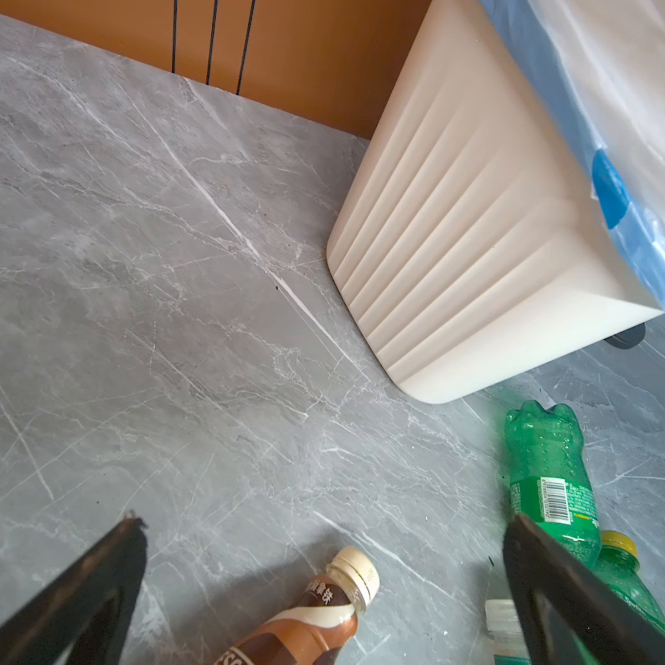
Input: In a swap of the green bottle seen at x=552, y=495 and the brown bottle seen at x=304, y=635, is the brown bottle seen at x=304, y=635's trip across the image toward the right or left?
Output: right
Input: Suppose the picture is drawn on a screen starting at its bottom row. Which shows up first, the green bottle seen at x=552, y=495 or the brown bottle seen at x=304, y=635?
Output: the brown bottle
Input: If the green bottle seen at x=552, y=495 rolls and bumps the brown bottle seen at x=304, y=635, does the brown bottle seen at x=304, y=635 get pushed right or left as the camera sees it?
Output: left
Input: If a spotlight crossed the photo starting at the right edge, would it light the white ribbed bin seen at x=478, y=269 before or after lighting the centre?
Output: before
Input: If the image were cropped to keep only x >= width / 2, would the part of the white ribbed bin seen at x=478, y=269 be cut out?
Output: no
